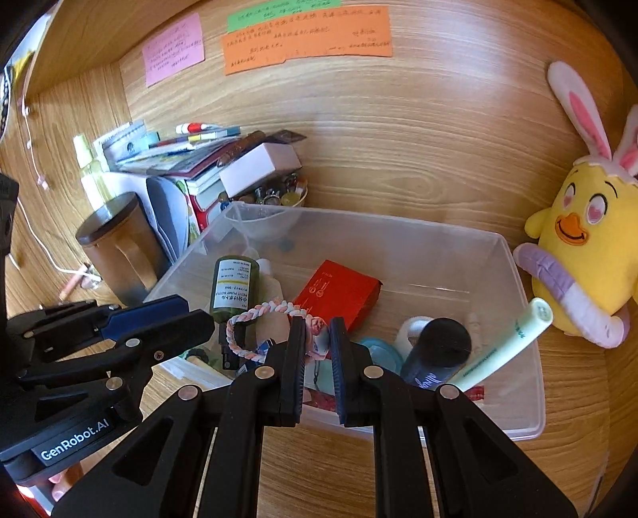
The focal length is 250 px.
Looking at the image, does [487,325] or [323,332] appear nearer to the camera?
[323,332]

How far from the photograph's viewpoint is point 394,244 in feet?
0.681

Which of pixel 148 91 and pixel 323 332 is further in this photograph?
pixel 148 91

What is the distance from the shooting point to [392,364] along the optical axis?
5.88 inches

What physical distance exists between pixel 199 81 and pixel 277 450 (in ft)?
1.423

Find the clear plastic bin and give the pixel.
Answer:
(530, 403)

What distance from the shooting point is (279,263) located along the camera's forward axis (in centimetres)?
27.2

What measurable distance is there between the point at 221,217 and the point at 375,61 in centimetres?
22.6

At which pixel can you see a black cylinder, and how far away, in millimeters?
(438, 351), 90 millimeters

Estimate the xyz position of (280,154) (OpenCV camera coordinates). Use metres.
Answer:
(-0.038, -0.124, 0.255)

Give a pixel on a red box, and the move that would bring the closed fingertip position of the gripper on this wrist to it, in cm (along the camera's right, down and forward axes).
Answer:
[339,295], offset (1.9, -1.2, 7.1)

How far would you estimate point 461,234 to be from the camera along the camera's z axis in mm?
177

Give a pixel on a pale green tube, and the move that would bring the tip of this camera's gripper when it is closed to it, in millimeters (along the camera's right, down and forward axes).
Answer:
[507, 346], offset (96, 5, -38)

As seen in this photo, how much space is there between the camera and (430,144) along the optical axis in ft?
0.746

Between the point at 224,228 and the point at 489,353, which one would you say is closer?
the point at 489,353

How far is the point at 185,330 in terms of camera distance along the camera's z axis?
0.106 meters

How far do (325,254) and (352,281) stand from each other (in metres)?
0.049

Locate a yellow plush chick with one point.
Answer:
(586, 247)

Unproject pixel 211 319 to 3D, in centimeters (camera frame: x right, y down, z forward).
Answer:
(-5.5, 2.9, 12.1)

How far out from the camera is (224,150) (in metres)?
0.266

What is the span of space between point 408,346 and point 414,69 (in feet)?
0.852

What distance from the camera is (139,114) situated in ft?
1.025
